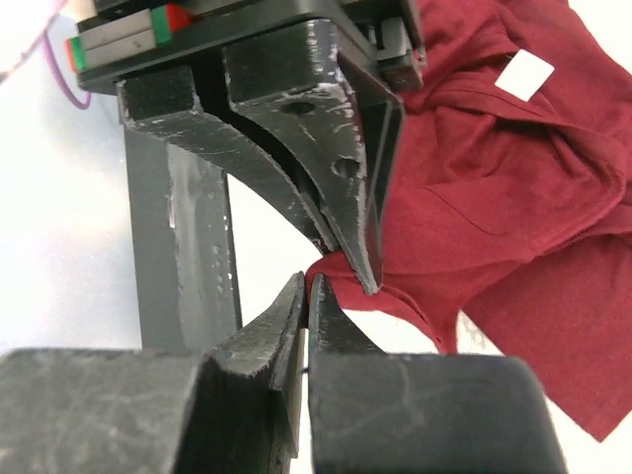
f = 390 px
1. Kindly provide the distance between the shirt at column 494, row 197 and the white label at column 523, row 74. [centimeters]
11.2
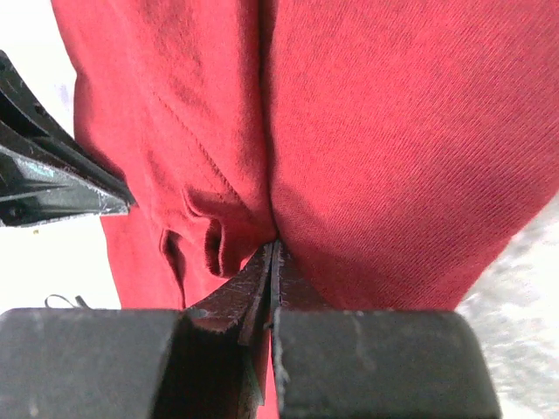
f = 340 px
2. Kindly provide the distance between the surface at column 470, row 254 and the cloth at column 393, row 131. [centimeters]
3.8
